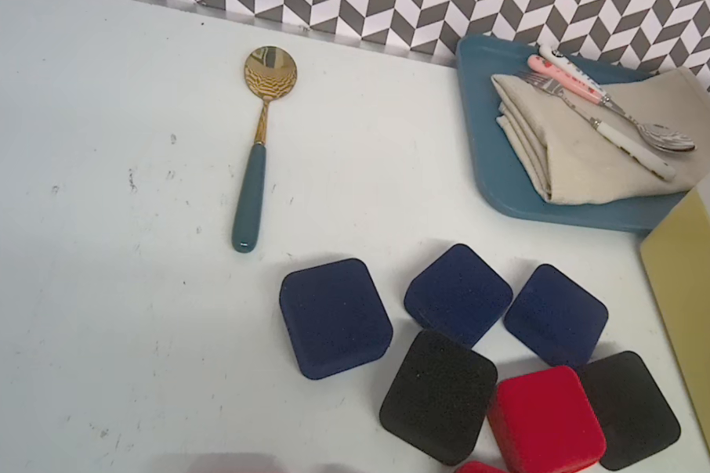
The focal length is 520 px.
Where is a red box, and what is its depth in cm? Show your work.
Pixel: (542, 419)
Edges: (498, 443), (590, 405)
Span in pixels = √((590 − 498)² + (443 − 405)²) = 100 px
True span ≈ 6.2 cm
Distance = focal length × true span / span in pixels = 520 × 6.2 / 100 = 32.2 cm
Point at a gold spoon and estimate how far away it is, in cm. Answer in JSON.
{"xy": [270, 73], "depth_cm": 44.3}
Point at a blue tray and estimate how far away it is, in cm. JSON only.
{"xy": [490, 56], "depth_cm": 52.5}
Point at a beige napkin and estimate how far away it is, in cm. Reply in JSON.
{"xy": [578, 167], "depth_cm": 43.8}
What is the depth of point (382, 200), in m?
0.407
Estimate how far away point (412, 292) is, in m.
0.347
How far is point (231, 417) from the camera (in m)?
0.284
